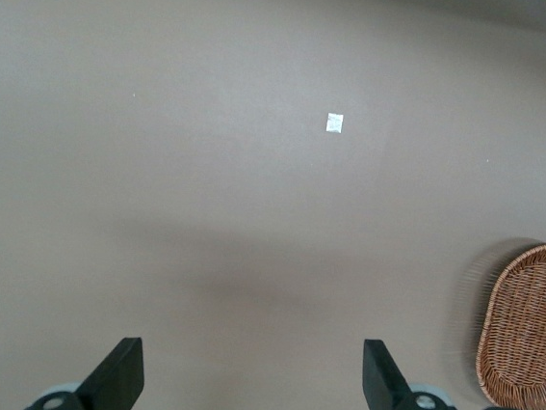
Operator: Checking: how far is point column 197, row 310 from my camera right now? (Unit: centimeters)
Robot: approx. 62 cm
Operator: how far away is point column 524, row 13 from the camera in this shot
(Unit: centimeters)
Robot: approx. 57 cm
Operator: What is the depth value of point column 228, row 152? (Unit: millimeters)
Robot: approx. 590 mm
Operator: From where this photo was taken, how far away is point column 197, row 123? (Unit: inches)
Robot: approx. 23 in
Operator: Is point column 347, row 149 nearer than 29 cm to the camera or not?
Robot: no
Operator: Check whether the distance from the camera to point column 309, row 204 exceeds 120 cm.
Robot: no
